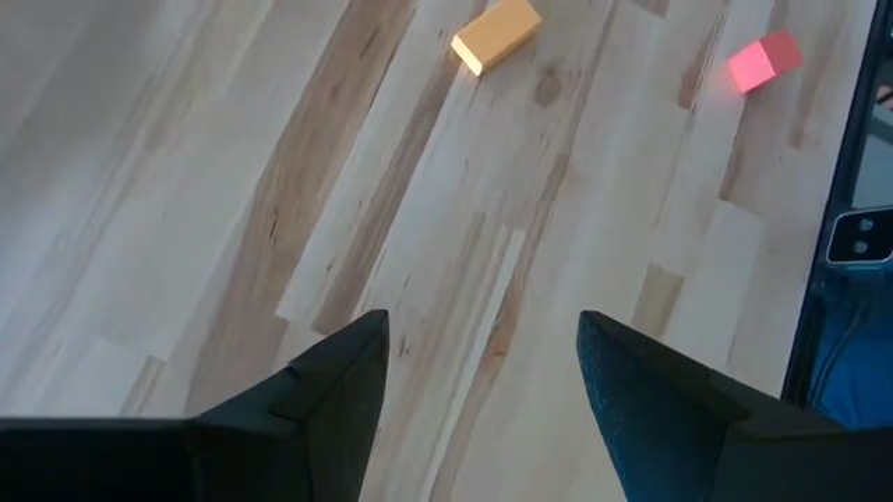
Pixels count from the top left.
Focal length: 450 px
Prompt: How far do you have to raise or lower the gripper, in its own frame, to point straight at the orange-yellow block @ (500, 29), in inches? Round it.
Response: The gripper should go 4 inches up.

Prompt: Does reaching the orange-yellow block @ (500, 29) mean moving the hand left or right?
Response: That's right.

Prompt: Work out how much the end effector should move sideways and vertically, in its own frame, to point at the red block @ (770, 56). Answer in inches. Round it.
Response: Move the gripper 9 inches right and 3 inches up.

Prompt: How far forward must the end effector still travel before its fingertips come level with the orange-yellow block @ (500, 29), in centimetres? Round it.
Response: 25 centimetres along the approach axis.

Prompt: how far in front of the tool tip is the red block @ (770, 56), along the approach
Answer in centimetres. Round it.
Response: 26 centimetres.

